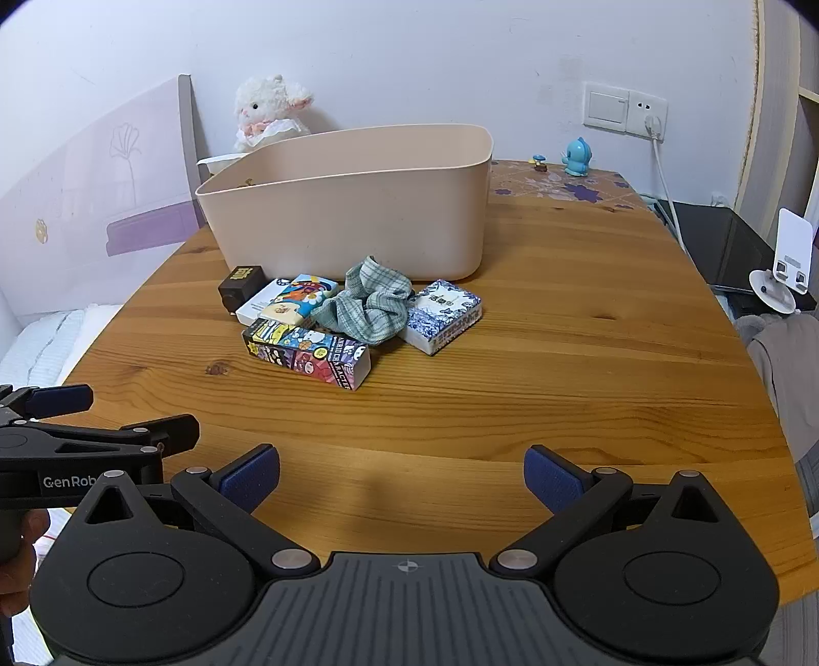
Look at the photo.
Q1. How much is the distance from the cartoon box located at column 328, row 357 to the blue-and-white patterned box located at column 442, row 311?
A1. 9.4 cm

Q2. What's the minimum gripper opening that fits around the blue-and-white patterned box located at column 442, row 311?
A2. 6.6 cm

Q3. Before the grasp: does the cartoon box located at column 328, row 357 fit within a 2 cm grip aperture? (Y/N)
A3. N

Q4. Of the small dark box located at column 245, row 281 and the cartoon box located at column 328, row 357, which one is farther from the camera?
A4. the small dark box

